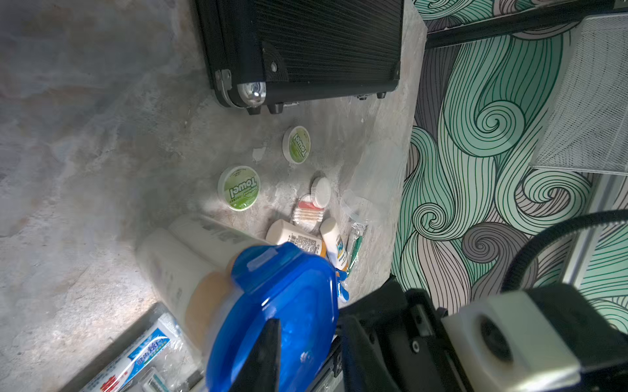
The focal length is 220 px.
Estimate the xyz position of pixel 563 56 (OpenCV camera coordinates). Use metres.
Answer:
(0.574, -0.306, 0.497)

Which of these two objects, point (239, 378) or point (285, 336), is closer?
point (239, 378)

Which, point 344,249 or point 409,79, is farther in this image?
point 409,79

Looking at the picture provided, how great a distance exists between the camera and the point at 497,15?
1.662ft

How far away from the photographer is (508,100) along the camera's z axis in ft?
1.85

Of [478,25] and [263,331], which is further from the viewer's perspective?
[478,25]

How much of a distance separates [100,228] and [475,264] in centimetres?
85.4

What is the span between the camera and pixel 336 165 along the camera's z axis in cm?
37.3

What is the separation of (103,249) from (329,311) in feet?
0.56

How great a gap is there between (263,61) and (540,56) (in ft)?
2.34

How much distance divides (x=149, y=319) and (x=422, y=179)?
2.479 feet

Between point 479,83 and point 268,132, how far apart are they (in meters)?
0.65

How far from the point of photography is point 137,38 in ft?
0.51

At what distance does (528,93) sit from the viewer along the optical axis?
0.54m

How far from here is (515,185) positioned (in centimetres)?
58.6

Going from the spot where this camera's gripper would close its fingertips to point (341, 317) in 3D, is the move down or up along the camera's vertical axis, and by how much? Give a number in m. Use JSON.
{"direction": "down", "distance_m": 0.031}

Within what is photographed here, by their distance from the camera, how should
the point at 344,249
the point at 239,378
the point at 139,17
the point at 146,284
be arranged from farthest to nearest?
the point at 344,249 > the point at 146,284 > the point at 139,17 > the point at 239,378

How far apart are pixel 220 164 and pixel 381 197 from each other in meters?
0.43

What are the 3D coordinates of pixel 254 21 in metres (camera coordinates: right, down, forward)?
(-0.038, -0.116, 0.153)

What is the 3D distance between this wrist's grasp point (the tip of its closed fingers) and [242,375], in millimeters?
37

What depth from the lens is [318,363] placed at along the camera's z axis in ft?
0.45

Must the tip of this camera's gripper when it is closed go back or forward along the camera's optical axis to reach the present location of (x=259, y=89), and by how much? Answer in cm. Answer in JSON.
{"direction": "forward", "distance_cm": 7.1}

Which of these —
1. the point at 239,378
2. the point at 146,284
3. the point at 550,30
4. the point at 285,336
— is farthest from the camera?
the point at 550,30

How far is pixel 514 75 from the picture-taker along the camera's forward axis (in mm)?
547

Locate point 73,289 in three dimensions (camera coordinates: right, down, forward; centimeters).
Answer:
(-16.8, 5.9, 15.6)

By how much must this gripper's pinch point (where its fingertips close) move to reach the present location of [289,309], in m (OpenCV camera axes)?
(-0.010, 0.001, 0.015)

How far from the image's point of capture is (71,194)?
145mm
